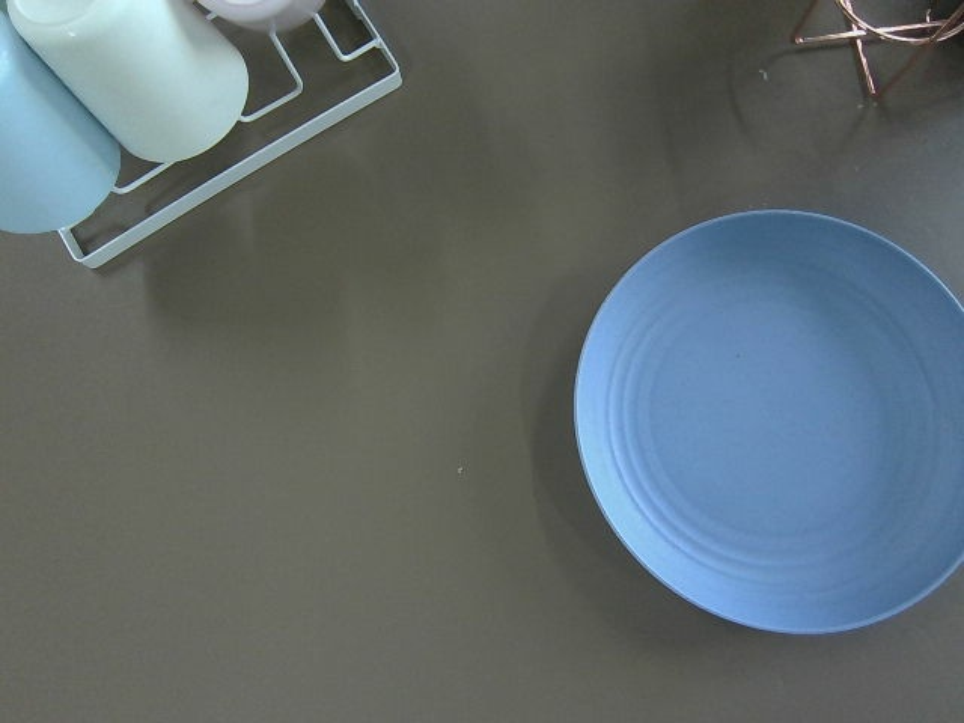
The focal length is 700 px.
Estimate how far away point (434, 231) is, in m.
0.425
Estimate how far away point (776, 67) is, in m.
0.435
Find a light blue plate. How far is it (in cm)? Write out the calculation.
Pixel: (771, 375)
Edges: (769, 211), (769, 628)
Size in the image = 628 − 211 = 417 px
Real size ≈ 22.5 cm
Distance from the camera = focal length × real size ÷ size in the image = 700 × 22.5 ÷ 417 = 37.8 cm
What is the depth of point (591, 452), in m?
0.382
